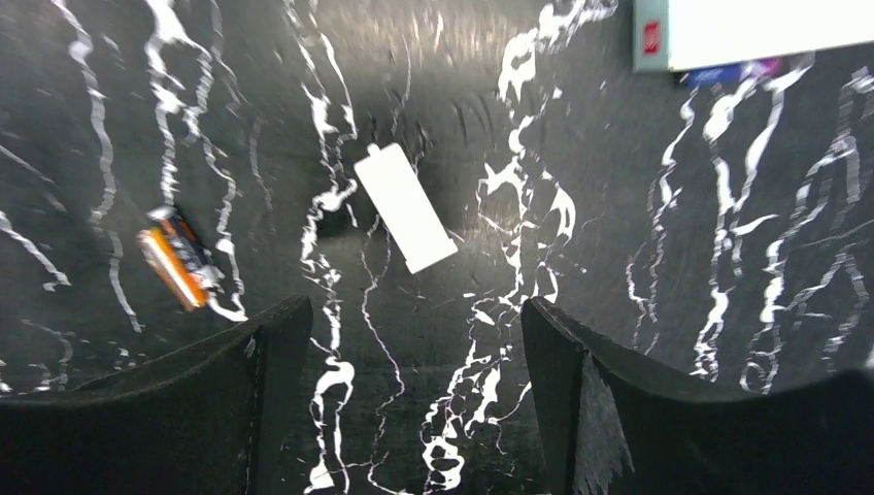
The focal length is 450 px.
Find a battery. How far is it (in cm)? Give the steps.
Location: (177, 257)
Edge pixels: (147, 214), (207, 300)
Span in pixels = √((207 − 147)² + (300 − 214)²) = 105 px
Physical span ≈ 4.9 cm
Depth = focal length × physical span ÷ span in pixels = 450 × 4.9 ÷ 105 = 21.0 cm
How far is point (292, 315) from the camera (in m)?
0.128
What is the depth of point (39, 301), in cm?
21.8
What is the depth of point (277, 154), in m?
0.205
